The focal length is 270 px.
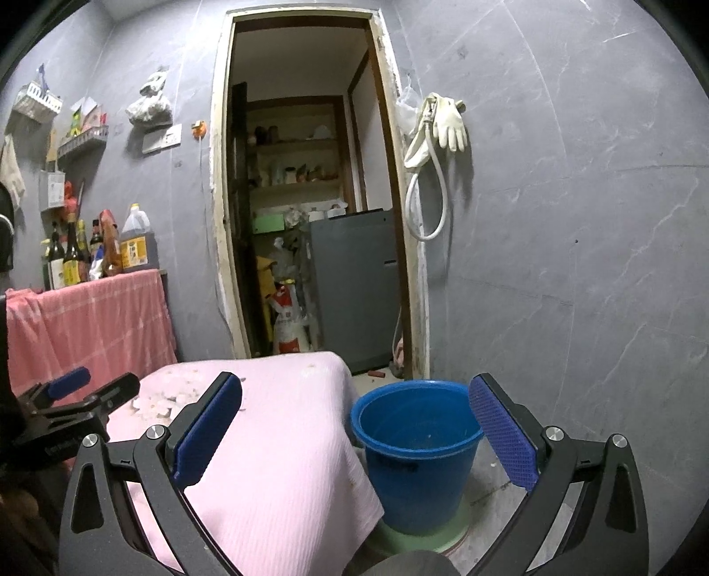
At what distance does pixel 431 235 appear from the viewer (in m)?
0.93

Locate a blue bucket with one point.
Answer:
(414, 448)

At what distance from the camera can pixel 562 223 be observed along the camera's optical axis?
486 millimetres

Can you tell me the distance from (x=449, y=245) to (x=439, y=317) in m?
0.30

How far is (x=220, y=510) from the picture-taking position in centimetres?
18.4

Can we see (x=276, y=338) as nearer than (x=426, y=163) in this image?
No

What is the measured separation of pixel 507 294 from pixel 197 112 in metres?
1.26

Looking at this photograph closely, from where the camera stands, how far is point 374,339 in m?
1.46

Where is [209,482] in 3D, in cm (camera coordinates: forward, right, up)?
(22.1, -15.9, -20.8)

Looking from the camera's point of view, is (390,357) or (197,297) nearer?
(197,297)

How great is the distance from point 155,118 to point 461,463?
1326 mm

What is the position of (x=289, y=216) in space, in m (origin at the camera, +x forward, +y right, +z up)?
(2.035, -0.485, 0.625)

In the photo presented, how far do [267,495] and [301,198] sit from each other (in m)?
2.20

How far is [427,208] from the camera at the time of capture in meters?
0.99

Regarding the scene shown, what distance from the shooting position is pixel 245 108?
1502 millimetres

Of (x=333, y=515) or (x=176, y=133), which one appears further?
(x=176, y=133)

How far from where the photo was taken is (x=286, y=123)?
6.564 feet

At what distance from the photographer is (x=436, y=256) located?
3.414 feet
